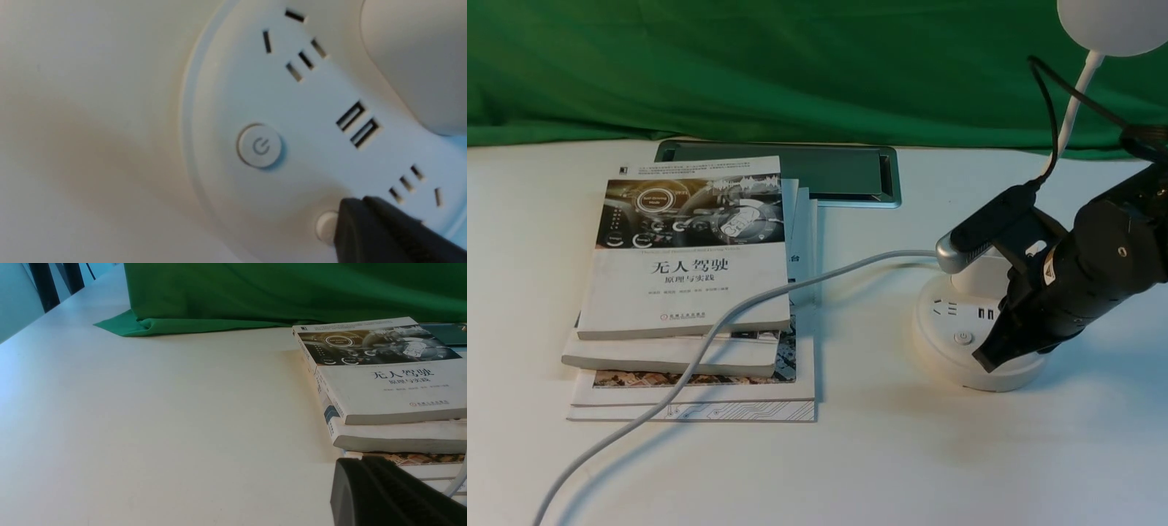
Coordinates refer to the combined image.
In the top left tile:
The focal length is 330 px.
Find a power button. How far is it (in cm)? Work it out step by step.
Location: (260, 146)
Edges: (239, 136), (279, 156)
Size in pixels = √((279 - 239)² + (156 - 136)²) = 45 px
Physical size ≈ 1.6 cm
Distance from the camera = focal length × physical size / size in pixels = 330 × 1.6 / 45 = 11.7 cm
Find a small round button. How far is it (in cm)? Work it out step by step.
Location: (324, 226)
Edges: (323, 242), (327, 211)
Size in pixels = √((327 - 323)² + (242 - 211)²) = 31 px
Physical size ≈ 1.1 cm
Distance from the camera = focal length × physical size / size in pixels = 330 × 1.1 / 31 = 11.7 cm
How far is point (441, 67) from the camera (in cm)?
9.7
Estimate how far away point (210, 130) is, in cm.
11.1
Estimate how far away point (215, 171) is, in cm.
11.3
